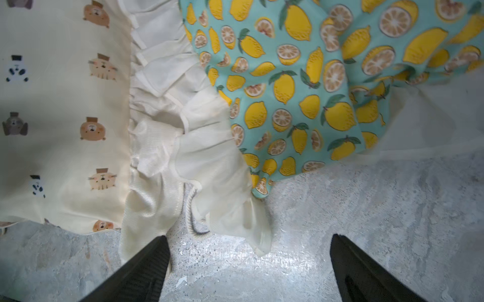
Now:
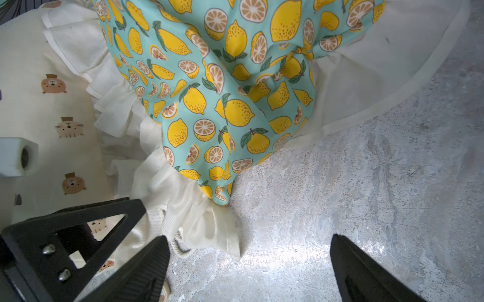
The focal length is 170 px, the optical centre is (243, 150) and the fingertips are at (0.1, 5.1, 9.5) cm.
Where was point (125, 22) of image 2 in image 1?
out of view
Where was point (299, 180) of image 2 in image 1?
[343, 195]
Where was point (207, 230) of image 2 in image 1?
[244, 219]
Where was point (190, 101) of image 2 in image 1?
[280, 87]
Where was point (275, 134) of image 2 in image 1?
[364, 148]
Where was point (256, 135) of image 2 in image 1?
[348, 143]
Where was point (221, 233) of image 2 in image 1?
[259, 226]
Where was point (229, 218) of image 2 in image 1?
[263, 212]
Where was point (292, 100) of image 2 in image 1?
[378, 119]
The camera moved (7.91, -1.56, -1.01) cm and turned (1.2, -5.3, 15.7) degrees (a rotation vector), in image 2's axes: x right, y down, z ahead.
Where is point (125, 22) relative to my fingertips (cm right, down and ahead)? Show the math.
Match in image 1: out of view, so can't triangulate
Depth by eye ≈ 15.5 cm
Right of the camera ≈ -10.8 cm
Down from the camera ≈ -11.0 cm
From the fingertips = (right, down, depth) - fingertips = (-10.8, -11.0, 15.5) - (0.1, 5.1, 9.5) = (-10.9, -16.1, 6.0) cm
Between the fingers? no
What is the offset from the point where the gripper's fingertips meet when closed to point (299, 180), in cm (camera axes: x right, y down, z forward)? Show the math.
Match in image 1: (343, 195)
Lens distortion: small
With the camera's turn undone = (343, 195) rotated by (-1.2, 5.3, -15.7) degrees = (376, 169)
Parallax in x = 376 - 299 = 77 px
Pixels from centre = 376 - 243 = 133 px
Depth = (focal length · move right - pixels from centre · move ahead) / parallax = (170 · 7.91 - 133 · (-1.01)) / 77 = (1344.7 - (-134.33)) / 77 = 1479.03 / 77 = 19.2 cm
Right of the camera ≈ 6.4 cm
Down from the camera ≈ 3.2 cm
From the fingertips = (right, down, depth) - fingertips = (6.4, 3.2, 19.2) - (0.1, 5.1, 9.5) = (6.3, -1.9, 9.7) cm
Between the fingers? no
